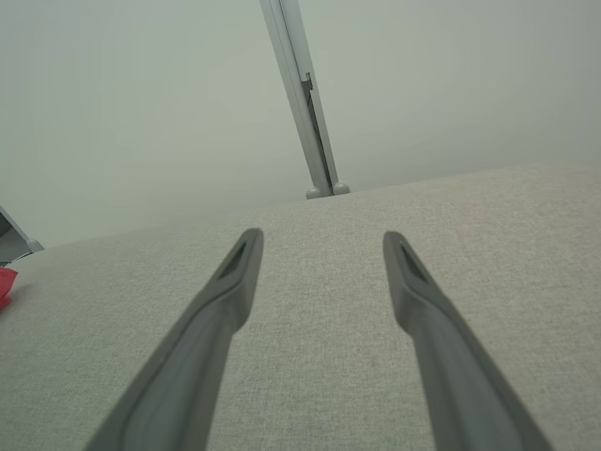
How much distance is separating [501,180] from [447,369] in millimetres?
393

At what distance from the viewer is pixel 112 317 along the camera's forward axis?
1.136 ft

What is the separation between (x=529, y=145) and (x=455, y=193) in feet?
1.30

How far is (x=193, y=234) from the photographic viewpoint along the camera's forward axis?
470 mm

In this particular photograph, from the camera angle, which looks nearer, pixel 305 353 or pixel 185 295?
pixel 305 353

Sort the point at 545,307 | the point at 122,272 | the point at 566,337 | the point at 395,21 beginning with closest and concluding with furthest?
1. the point at 566,337
2. the point at 545,307
3. the point at 122,272
4. the point at 395,21

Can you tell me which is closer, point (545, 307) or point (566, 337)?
point (566, 337)

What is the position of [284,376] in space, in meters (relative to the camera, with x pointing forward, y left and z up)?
(0.231, 0.012, -0.113)

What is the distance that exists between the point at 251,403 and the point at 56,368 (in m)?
0.22

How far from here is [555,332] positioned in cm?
19.7

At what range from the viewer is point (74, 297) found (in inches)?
15.97

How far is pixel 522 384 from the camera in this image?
0.18m

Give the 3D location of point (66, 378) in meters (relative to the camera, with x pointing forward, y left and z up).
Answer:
(0.293, 0.215, -0.141)

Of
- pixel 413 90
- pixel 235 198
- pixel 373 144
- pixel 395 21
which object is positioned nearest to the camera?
pixel 395 21

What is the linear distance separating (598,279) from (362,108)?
0.52m

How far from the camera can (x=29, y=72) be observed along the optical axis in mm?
724

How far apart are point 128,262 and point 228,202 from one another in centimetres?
40.5

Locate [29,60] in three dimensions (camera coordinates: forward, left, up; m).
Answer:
(0.706, 0.611, 0.372)

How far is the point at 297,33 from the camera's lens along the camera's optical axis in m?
0.58

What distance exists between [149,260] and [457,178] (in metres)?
0.44

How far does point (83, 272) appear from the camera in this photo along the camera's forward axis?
0.46 metres

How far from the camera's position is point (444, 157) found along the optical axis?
0.66 meters
